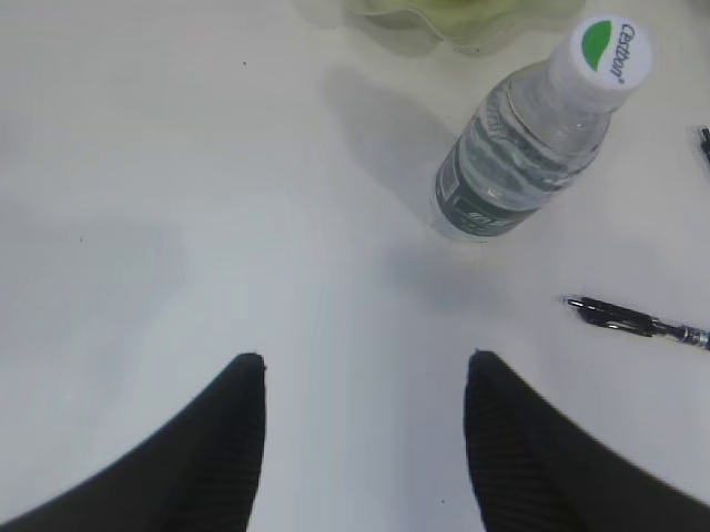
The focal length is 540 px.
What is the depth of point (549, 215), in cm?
36.5
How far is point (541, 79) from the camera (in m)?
0.216
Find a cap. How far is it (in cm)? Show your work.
Position in the image: (600, 63)
Edge pixels: (571, 34), (632, 91)
Size in pixels = sqrt((632 - 571)**2 + (91 - 34)**2) = 83 px
True size ~ 2.9 cm
Distance = focal length * true size / size in pixels = 540 * 2.9 / 83 = 18.9 cm
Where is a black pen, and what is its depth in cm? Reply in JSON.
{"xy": [597, 313], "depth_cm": 34.7}
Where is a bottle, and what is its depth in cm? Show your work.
Position in the image: (536, 132)
Edge pixels: (496, 87), (582, 168)
Size in pixels = sqrt((582 - 496)**2 + (168 - 87)**2) = 118 px
True size ~ 5.3 cm
Distance = focal length * true size / size in pixels = 540 * 5.3 / 118 = 24.3 cm
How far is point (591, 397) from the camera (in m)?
0.338
